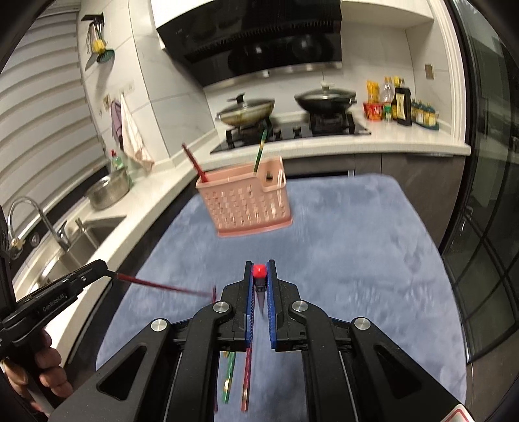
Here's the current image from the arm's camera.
- To pick up the basket at (244, 203), how wide is it across (inches)? No need to be exact.
- 7 inches
- Compute the depth of the dark red chopstick at (186, 150) in camera coordinates. I need it in inches. No need to be exact.
- 17 inches
